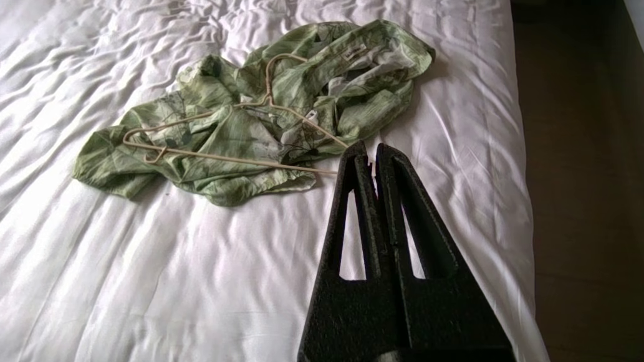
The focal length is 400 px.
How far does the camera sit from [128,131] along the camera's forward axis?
0.637 metres

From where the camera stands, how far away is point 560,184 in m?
1.373

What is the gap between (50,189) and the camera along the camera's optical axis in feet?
2.020

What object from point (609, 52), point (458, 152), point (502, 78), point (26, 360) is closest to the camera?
point (26, 360)

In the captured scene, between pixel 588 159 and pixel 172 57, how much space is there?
145.7cm

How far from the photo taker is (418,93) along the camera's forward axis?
2.337ft

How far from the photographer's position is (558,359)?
40.77 inches

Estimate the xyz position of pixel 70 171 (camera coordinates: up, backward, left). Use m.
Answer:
(0.016, -0.634, 0.388)

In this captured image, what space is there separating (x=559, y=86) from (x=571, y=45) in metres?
0.318

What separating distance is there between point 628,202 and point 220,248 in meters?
1.417

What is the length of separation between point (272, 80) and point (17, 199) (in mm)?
420

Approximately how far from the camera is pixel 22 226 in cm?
58.3

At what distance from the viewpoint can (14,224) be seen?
0.584 metres

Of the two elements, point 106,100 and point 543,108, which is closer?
point 106,100

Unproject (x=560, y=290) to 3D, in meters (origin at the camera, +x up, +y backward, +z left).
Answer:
(-0.326, -1.148, -0.708)

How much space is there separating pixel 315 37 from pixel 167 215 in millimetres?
402

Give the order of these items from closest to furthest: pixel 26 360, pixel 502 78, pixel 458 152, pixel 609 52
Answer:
pixel 26 360, pixel 458 152, pixel 502 78, pixel 609 52

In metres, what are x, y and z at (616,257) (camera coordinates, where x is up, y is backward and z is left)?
(-0.240, -1.205, -0.928)

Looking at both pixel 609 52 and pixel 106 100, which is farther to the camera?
pixel 609 52

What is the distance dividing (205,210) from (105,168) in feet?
0.527

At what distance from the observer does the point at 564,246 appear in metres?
1.233

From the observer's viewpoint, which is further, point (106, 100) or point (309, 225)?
point (106, 100)

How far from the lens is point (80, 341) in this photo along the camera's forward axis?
0.506 metres
